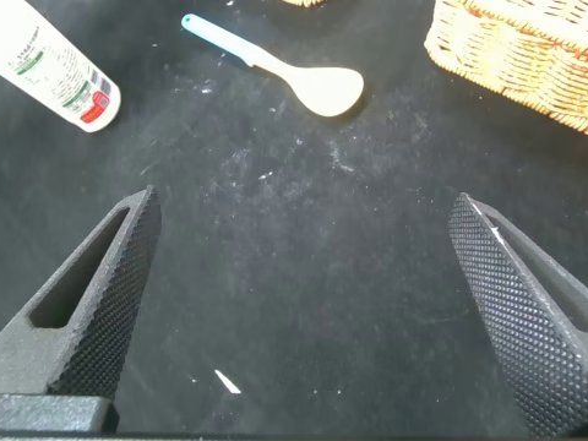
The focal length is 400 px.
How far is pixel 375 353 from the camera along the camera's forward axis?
249mm

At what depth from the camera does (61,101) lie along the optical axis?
31.0 centimetres

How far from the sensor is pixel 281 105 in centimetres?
31.7

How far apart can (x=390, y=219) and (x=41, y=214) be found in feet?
0.99

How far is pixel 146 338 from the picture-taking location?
0.944 ft

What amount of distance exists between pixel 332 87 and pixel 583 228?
18.7cm

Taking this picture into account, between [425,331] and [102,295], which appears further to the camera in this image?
[425,331]

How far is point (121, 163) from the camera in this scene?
0.34 meters

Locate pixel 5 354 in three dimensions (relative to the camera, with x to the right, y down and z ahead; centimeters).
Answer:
(-5.3, 2.5, 7.0)

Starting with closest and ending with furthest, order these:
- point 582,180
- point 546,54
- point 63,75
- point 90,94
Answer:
point 546,54, point 582,180, point 63,75, point 90,94

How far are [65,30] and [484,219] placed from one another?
0.46 meters

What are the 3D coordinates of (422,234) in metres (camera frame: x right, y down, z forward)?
(0.083, 0.009, 0.262)

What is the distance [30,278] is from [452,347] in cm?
33.3

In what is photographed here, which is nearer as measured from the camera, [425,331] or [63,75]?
[425,331]

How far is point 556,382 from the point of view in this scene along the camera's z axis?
0.08 metres

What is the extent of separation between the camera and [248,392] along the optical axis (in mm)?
260

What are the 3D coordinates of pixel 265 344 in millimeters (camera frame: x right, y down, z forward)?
(-20, 84, 266)

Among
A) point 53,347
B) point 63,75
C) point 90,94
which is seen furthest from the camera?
point 90,94

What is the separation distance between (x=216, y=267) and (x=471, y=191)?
0.18 m

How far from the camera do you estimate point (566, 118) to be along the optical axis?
256 millimetres

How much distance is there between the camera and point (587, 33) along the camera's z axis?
20.4 cm

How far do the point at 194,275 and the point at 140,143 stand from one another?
13.1cm

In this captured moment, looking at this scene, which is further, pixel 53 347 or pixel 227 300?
pixel 227 300
